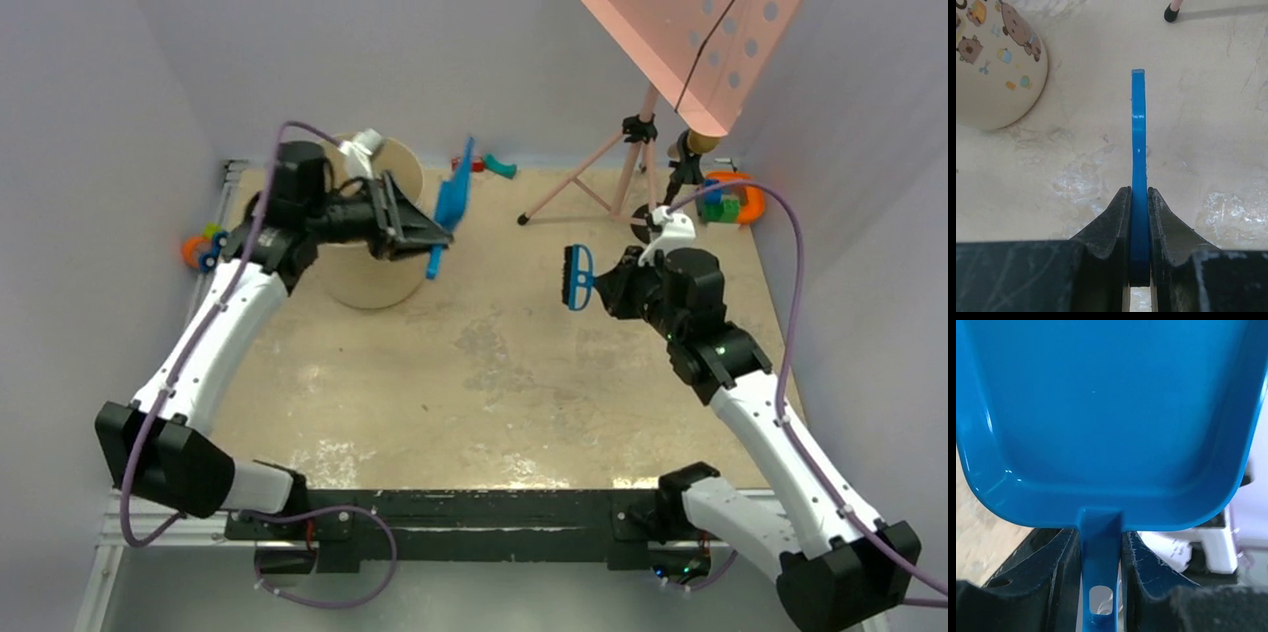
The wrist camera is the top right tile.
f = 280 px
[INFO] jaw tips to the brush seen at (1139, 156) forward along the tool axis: 23 mm.
